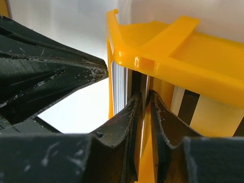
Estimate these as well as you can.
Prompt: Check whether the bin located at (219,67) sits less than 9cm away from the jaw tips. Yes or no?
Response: Yes

